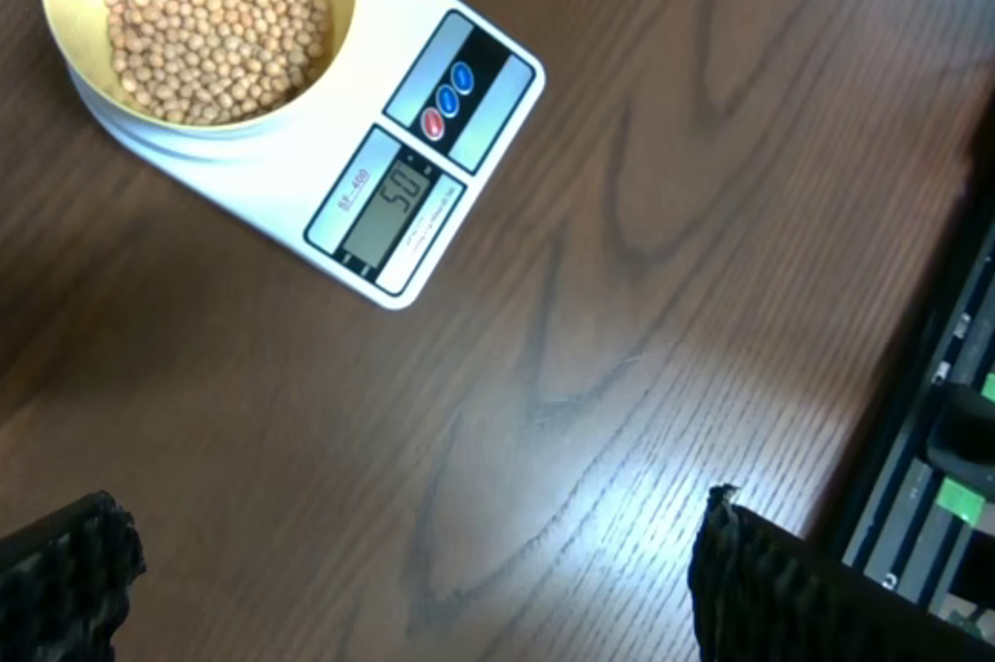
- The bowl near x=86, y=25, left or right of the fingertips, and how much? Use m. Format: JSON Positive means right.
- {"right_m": -0.133}
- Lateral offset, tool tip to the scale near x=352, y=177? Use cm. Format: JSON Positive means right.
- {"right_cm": -3.2}
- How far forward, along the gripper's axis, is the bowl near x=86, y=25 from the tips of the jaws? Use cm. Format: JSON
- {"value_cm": 20.0}
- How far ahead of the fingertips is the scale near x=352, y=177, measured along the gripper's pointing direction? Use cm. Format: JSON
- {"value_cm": 22.7}
